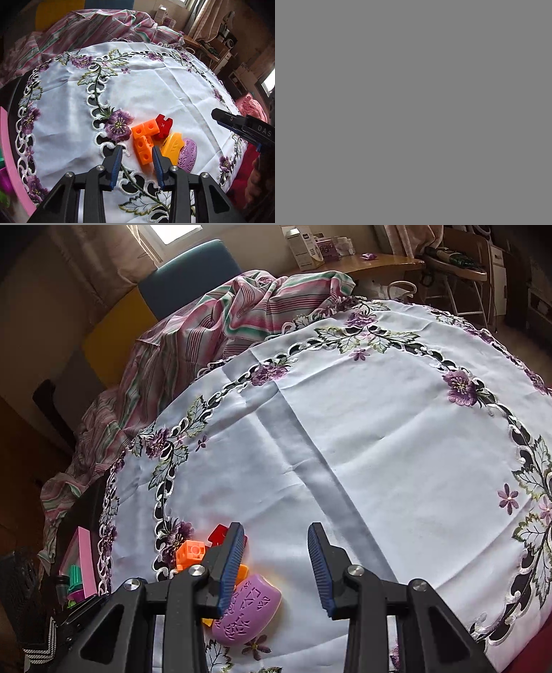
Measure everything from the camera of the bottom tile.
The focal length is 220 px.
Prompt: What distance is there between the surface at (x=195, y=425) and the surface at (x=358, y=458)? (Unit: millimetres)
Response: 261

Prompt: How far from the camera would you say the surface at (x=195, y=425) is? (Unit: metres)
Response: 0.347

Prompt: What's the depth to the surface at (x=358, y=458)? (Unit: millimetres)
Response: 203

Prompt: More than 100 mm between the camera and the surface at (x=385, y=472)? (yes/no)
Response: Yes

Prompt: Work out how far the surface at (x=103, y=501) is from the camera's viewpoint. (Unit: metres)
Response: 0.361

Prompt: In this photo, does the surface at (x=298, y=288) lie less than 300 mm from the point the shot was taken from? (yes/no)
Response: No

